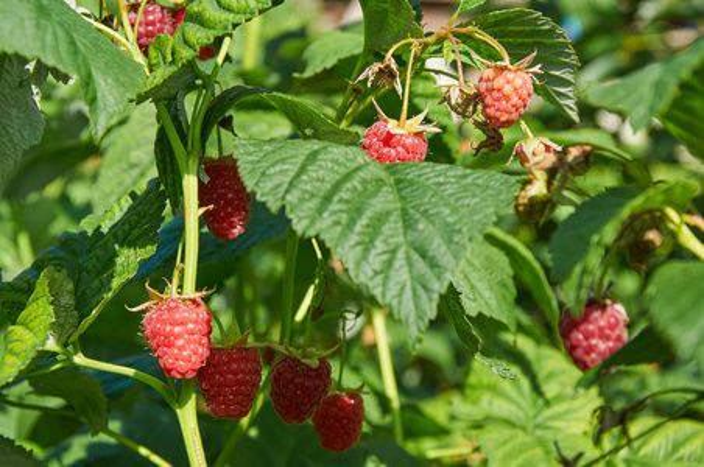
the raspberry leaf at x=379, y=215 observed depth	31.4 cm
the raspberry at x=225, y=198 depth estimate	37.6 cm
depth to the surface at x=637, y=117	30.3 cm
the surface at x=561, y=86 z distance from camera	39.2 cm
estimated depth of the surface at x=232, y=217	37.7 cm
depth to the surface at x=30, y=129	37.0 cm
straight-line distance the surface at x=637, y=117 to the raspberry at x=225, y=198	13.0 cm
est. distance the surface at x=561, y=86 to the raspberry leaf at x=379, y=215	10.6 cm
